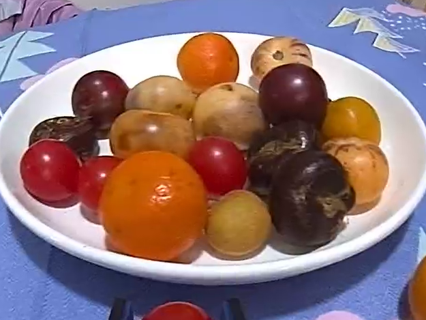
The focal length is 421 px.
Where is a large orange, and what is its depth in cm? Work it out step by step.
Location: (153, 203)
Opposite edges: (99, 199), (208, 210)
Span in pixels = √((208 − 99)² + (210 − 199)²) = 110 px
Actual span ≈ 4.4 cm
Distance from the camera = focal length × actual span / span in pixels = 421 × 4.4 / 110 = 16.8 cm
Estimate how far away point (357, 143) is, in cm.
19.2
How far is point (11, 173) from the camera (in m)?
0.208
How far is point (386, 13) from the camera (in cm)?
46.3
